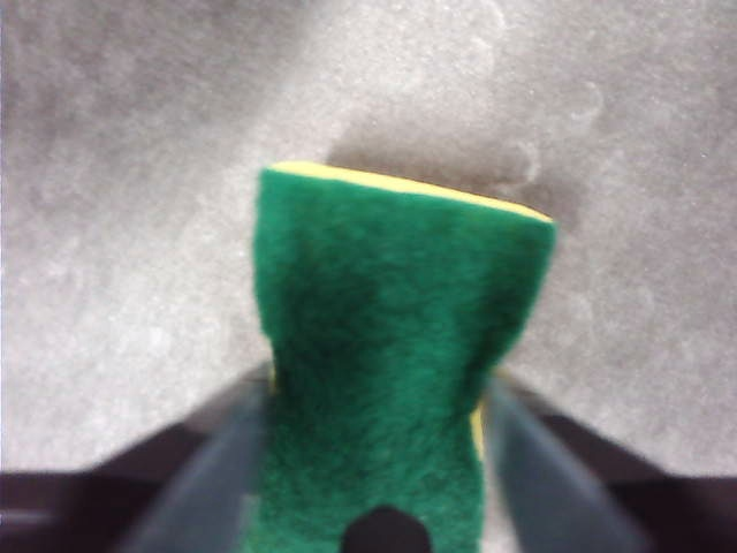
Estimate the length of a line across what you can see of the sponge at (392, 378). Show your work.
Actual size: about 8.2 cm
Edges: (382, 504), (409, 181)
Size in the image = sqrt((409 - 382)^2 + (504 - 181)^2) = 324 px
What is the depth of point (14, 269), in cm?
15.4
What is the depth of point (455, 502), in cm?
12.1
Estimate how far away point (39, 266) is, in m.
0.15
